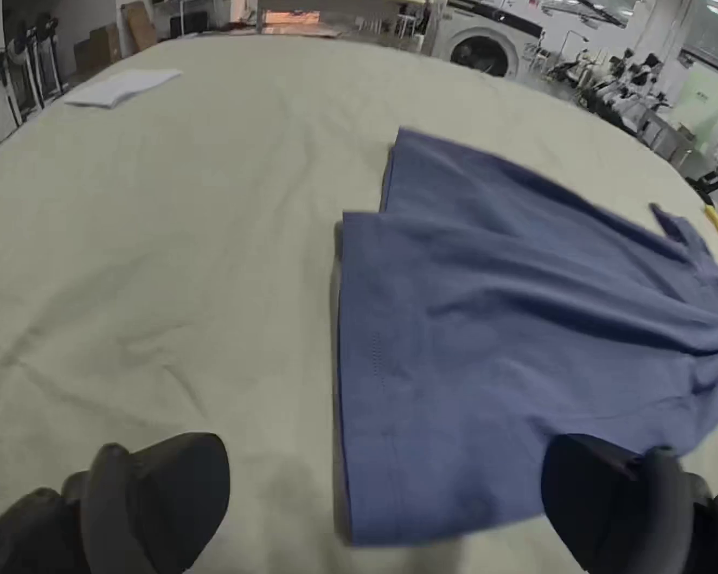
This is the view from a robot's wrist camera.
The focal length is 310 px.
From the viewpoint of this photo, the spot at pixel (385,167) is 261 mm away.
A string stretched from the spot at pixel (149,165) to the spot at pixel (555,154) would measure 518 mm.
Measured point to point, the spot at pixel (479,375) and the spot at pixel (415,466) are 59 mm apart.
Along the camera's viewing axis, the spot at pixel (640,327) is 169 mm out.
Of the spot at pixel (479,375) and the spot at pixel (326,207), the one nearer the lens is the spot at pixel (479,375).
